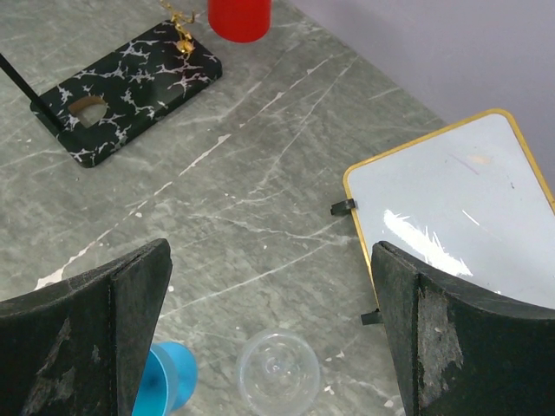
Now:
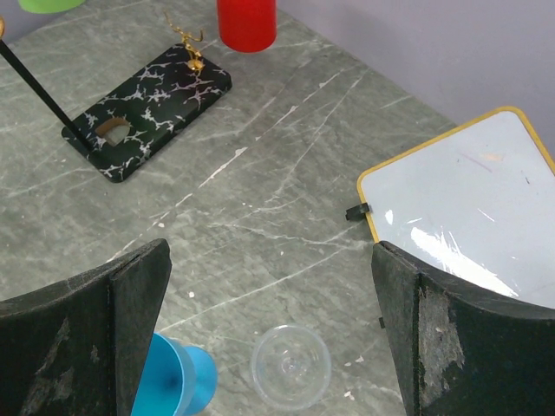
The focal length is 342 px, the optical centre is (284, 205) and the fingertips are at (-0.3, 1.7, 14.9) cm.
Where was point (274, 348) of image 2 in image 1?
[259, 348]
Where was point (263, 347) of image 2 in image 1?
[251, 352]
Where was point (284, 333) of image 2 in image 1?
[273, 338]
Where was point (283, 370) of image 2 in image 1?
[266, 370]
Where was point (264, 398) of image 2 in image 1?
[248, 398]
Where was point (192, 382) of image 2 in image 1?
[175, 381]
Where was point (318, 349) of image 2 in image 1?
[305, 351]
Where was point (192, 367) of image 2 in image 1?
[173, 365]
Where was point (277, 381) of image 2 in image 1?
[259, 381]
